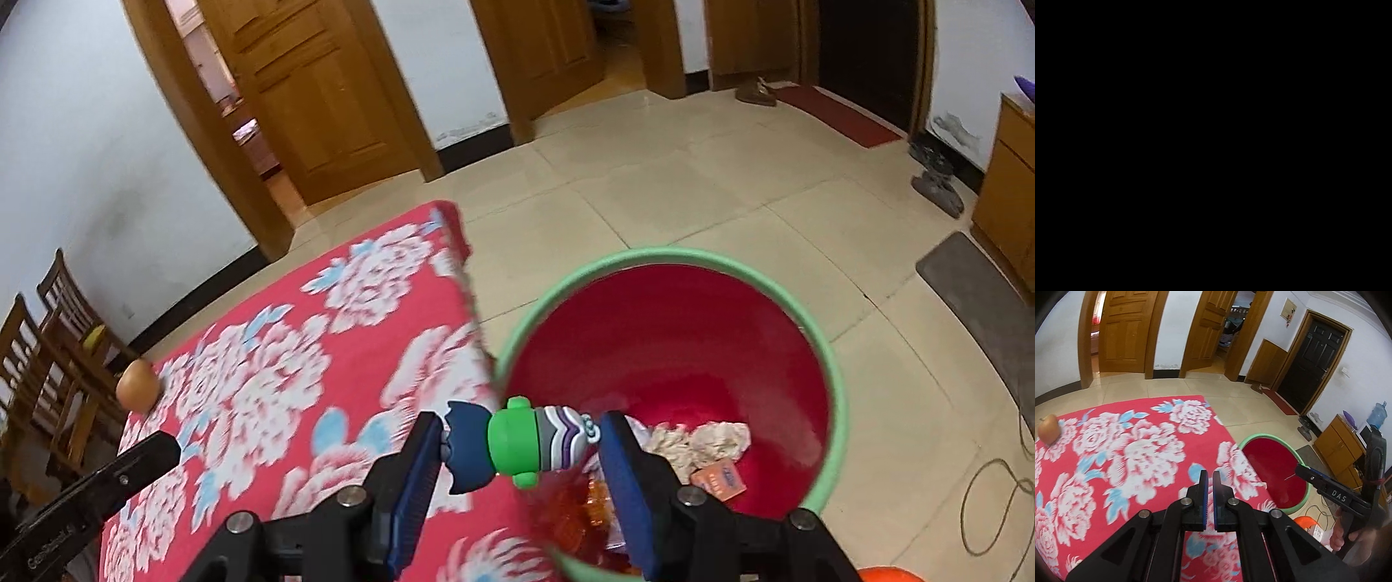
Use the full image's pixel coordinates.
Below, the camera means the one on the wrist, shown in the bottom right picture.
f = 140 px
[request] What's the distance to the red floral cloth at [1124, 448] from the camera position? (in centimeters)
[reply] Close to 22.0 cm.
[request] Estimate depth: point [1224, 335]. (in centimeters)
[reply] 321.9 cm from the camera.
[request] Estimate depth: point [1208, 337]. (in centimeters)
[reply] That's 172.6 cm.
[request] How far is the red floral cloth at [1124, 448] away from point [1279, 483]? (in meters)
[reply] They're about 0.497 m apart.
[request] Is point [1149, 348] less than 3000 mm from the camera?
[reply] Yes
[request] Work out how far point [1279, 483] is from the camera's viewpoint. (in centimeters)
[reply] Approximately 45.1 cm.
